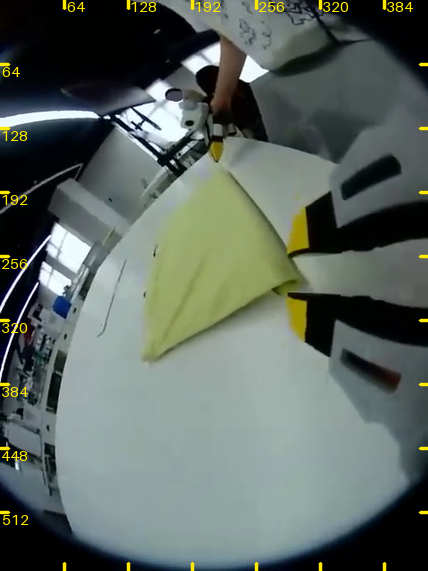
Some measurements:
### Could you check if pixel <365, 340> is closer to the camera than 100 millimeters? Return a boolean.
True

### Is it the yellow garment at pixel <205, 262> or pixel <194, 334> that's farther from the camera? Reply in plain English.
the yellow garment at pixel <205, 262>

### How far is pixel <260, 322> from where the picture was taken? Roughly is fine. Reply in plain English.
148 millimeters.

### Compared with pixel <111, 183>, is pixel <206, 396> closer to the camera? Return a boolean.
True

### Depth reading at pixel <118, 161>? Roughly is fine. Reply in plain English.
I'd say 3972 millimeters.

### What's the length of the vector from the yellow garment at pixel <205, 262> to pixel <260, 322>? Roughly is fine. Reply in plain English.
roughly 121 millimeters

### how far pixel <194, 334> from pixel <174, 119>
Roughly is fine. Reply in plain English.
About 5167 millimeters, straight-line.

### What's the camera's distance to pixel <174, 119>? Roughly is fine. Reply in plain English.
3407 millimeters or so.

